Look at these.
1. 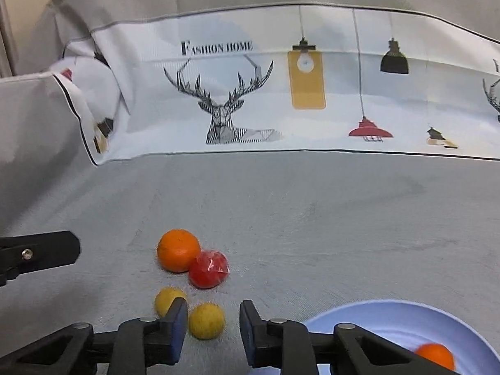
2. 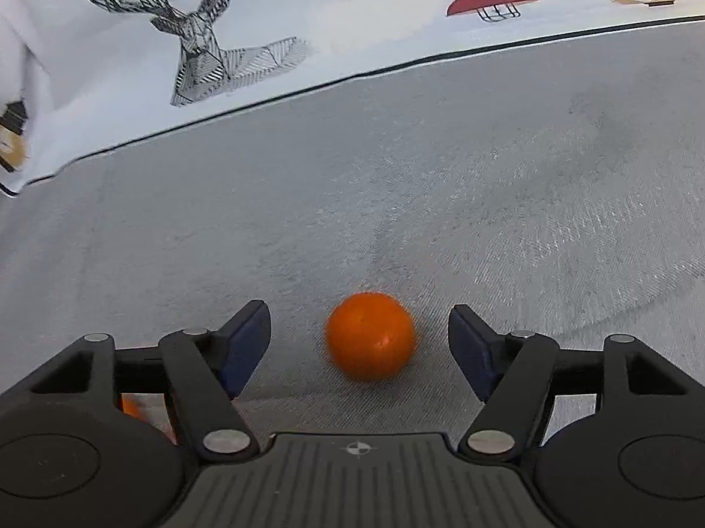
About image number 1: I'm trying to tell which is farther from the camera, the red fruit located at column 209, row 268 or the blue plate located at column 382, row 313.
I think the red fruit.
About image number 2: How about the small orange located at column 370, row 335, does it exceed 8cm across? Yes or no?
No
